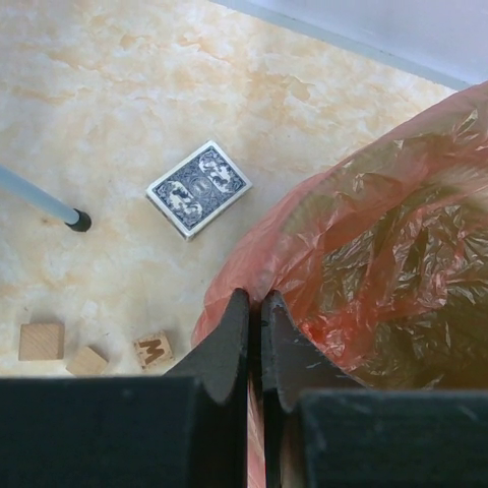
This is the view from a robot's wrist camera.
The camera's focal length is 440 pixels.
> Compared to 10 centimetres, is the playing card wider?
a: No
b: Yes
a
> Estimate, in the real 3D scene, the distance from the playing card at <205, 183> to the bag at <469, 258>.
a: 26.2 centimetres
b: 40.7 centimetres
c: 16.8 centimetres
a
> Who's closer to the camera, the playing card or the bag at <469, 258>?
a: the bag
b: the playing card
a
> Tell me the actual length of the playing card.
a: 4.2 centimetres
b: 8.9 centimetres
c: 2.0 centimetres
b
